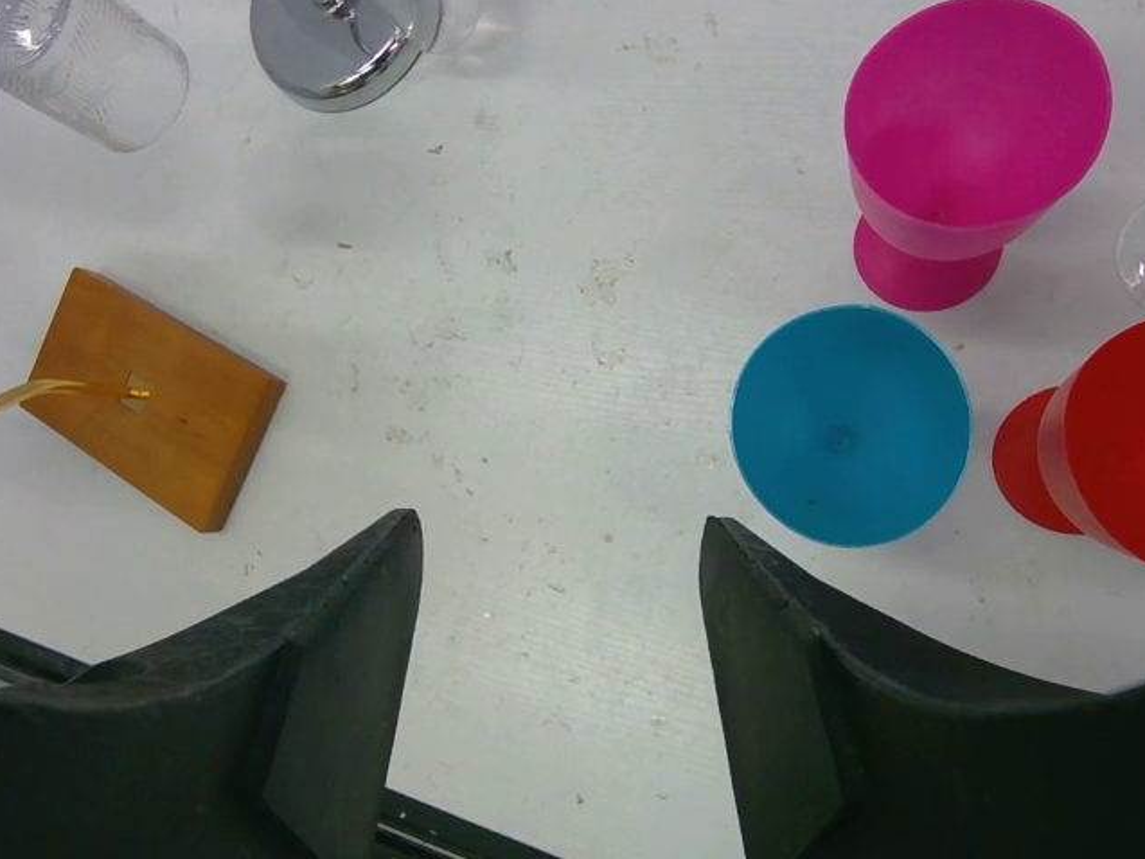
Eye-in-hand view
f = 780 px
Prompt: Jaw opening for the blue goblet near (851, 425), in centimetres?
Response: 8.0 centimetres.

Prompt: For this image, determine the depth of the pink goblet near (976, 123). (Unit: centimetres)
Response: 27.0 centimetres.

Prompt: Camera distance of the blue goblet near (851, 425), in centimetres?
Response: 28.6 centimetres.

